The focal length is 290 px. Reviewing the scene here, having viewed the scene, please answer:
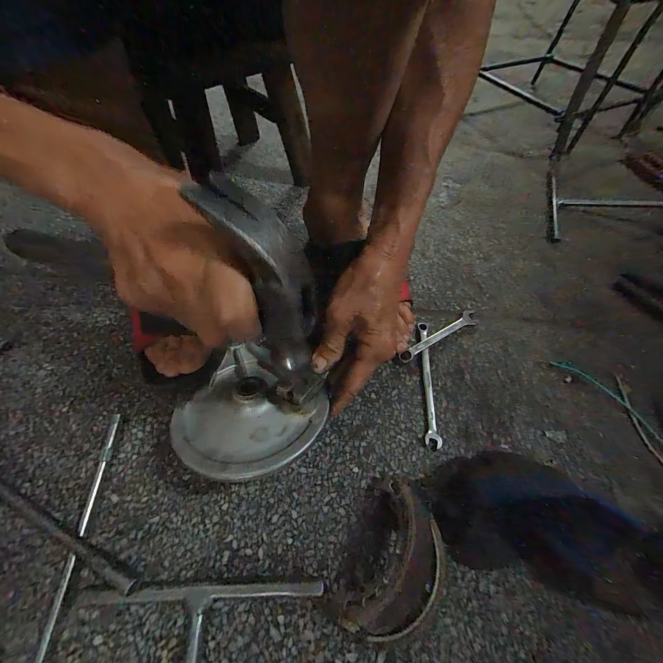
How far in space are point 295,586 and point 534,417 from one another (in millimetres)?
265

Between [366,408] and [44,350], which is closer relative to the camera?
[366,408]

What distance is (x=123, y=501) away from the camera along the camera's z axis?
0.254 meters

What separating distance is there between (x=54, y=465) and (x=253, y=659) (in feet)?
0.782

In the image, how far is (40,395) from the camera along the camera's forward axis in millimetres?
302

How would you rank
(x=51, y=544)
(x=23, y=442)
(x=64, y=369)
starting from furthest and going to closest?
(x=64, y=369) > (x=23, y=442) > (x=51, y=544)

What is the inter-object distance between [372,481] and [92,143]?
1.015ft

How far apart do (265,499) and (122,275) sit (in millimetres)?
211

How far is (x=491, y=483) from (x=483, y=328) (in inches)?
6.64

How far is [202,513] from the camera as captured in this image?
0.819 feet

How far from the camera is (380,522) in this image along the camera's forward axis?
247 millimetres

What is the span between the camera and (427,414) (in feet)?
0.956

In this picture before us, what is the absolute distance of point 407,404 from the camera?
29.8 cm

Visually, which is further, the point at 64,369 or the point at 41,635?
the point at 64,369

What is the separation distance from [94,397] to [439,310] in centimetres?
39.5

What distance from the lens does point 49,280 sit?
390 millimetres

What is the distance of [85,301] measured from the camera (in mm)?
363

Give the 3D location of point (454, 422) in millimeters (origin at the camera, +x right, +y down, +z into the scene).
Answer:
(122, 90, 288)

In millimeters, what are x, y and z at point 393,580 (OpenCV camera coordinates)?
(48, 195, 227)

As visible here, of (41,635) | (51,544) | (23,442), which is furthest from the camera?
(23,442)

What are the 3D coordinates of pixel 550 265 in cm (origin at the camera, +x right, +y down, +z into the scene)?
(29.3, -8.9, 38.8)

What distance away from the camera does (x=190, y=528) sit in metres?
0.245
